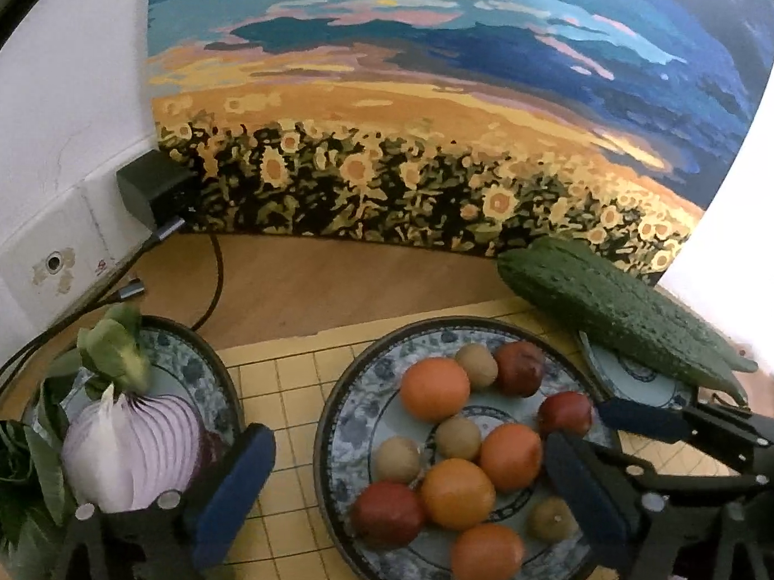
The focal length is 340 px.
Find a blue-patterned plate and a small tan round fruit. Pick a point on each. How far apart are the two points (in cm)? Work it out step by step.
Blue-patterned plate: pixel (366, 412), depth ≈ 17.4 cm
Small tan round fruit: pixel (458, 440), depth ≈ 15.7 cm
Difference across the image ≈ 4.7 cm
Depth difference = 17.4 − 15.7 = 1.7 cm
Total distance = √(difference across the image² + depth difference²) = √(4.7² + 1.7²) = 5.0 cm
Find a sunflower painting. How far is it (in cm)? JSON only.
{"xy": [480, 103], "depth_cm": 18.2}
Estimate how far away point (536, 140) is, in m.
0.200
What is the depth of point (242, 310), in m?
0.214
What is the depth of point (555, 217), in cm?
25.1
